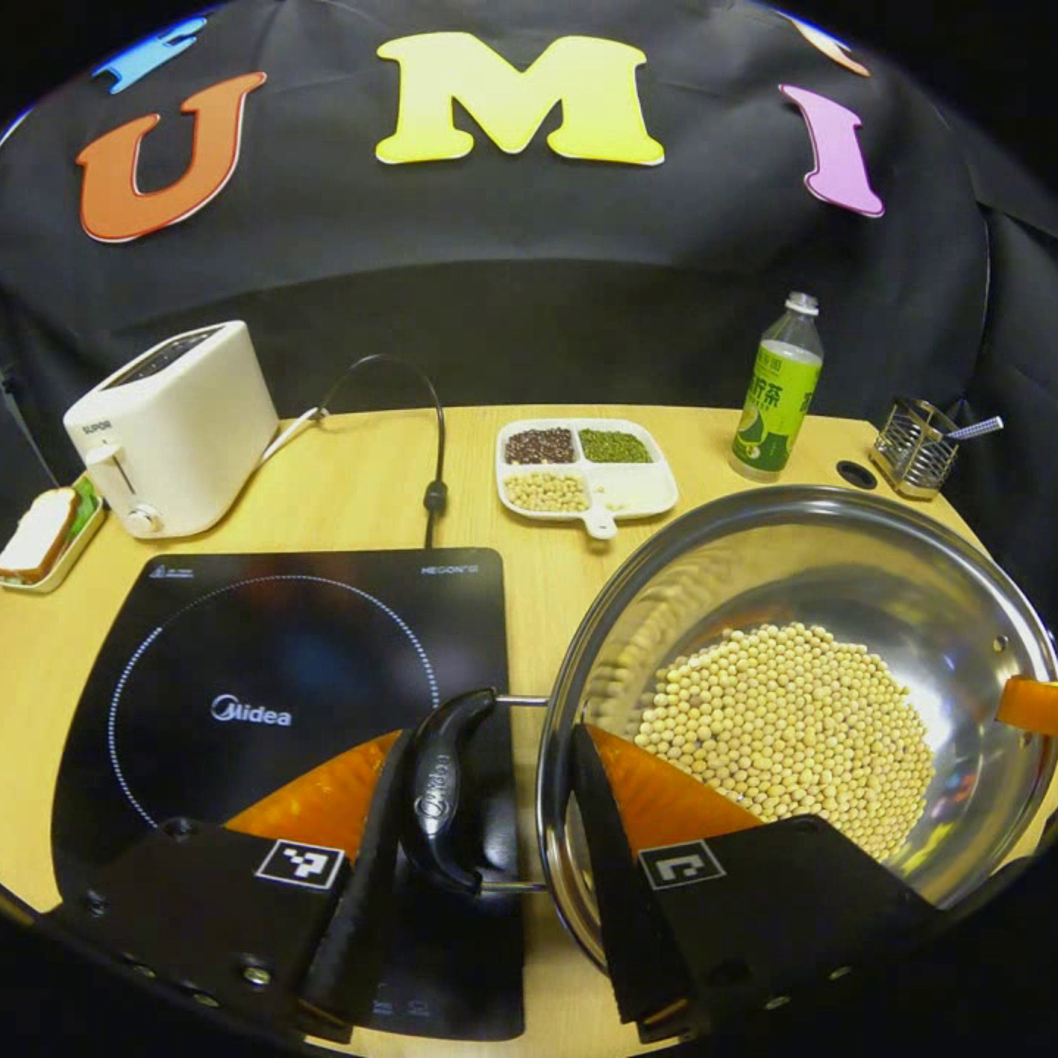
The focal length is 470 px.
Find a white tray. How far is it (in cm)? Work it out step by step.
Pixel: (631, 490)
Endpoints: (497, 478), (673, 478)
Size in the image = 673 - 497 = 176 px
Real size ≈ 15.5 cm
Distance = focal length × real size / size in the image = 470 × 15.5 / 176 = 41.4 cm
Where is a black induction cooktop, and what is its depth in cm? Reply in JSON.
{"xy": [278, 656], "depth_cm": 22.6}
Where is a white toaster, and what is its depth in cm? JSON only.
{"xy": [174, 423], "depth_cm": 29.7}
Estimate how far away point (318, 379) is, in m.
0.525
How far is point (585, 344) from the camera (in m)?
0.529
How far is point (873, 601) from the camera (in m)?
0.204
